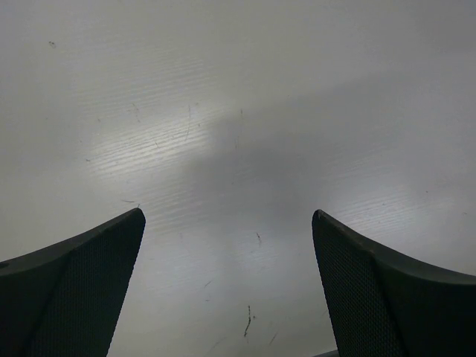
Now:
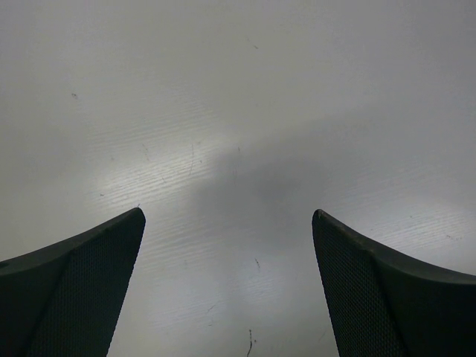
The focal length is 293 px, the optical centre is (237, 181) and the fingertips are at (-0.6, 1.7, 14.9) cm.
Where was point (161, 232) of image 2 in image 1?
[155, 202]
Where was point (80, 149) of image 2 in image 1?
[62, 108]
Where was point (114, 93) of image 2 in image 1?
[99, 42]
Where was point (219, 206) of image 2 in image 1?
[219, 175]
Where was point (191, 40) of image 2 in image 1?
out of view
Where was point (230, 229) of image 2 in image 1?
[231, 201]
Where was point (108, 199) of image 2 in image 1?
[96, 165]
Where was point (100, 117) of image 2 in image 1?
[83, 71]
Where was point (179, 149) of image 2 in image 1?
[174, 110]
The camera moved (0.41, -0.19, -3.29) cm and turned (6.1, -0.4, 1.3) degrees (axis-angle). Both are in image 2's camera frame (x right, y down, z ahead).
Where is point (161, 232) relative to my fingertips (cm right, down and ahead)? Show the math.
In image 1: (155, 202)
Lens distortion: small
Corrected for the turn = (155, 202) rotated by (-6.1, 0.4, -1.3) degrees = (157, 236)
Parallax in x = 157 - 161 = -4 px, too small to triangulate
Depth by eye: about 34.0 cm
Right of the camera = (x - centre x) * depth / focal length = (161 - 237) * 34.0 / 293 = -8.8 cm
Down from the camera = (y - centre y) * depth / focal length = (232 - 181) * 34.0 / 293 = 5.9 cm
From the fingertips = (right, down, depth) - fingertips = (-8.8, 5.9, 34.0) - (-0.6, 1.7, 14.9) = (-8.2, 4.2, 19.1) cm
Between the fingers? no
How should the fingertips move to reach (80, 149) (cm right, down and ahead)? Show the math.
In image 1: (62, 108)
Lens distortion: small
Corrected for the turn = (62, 108) rotated by (-6.1, 0.4, -1.3) degrees = (67, 144)
Parallax in x = 67 - 80 = -13 px
Pixels from centre = 67 - 237 = -170 px
Depth = (focal length * move right - pixels from centre * move ahead) / parallax = (293 * 0.41 - (-170) * (-3.29)) / (-13) = (120.13 - 559.3) / (-13) = -439.17 / (-13) = 33.8 cm
Right of the camera: about -18.3 cm
Down from the camera: about -3.7 cm
From the fingertips = (right, down, depth) - fingertips = (-18.3, -3.7, 33.8) - (-0.6, 1.7, 14.9) = (-17.7, -5.4, 18.9) cm
Between the fingers? no
